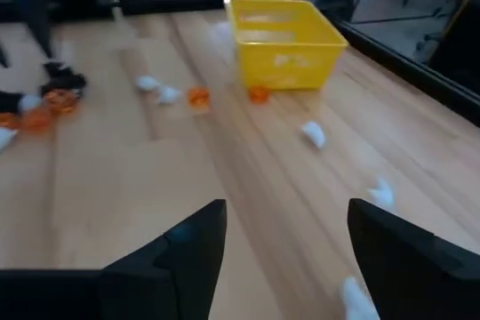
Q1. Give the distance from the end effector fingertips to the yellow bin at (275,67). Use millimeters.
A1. about 219 millimeters

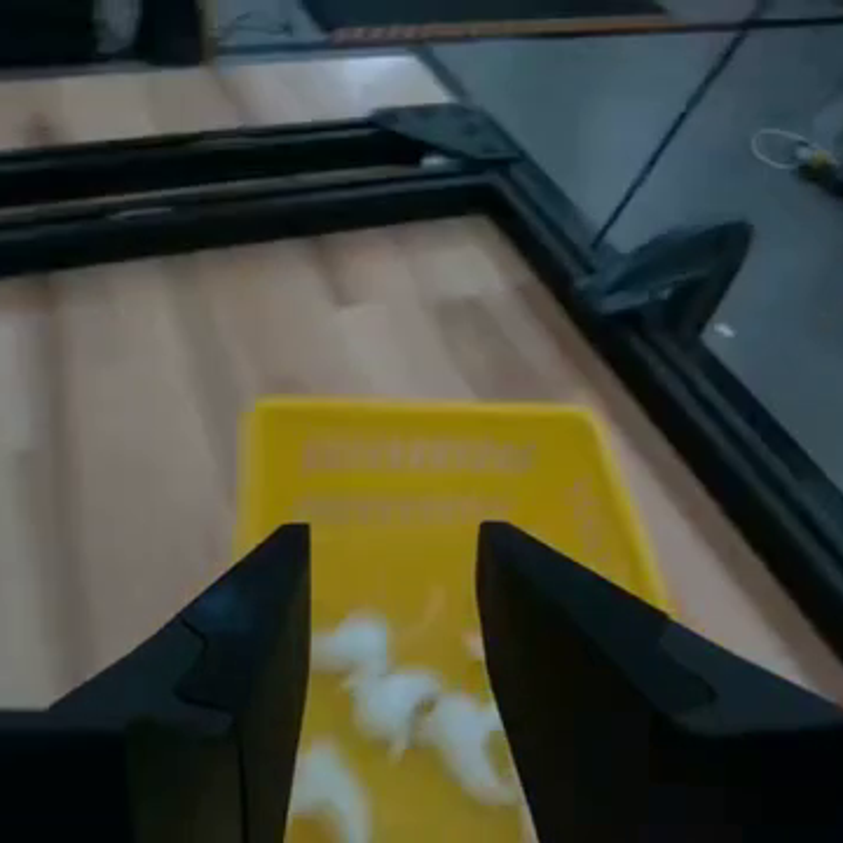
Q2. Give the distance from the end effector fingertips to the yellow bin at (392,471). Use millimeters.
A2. about 141 millimeters

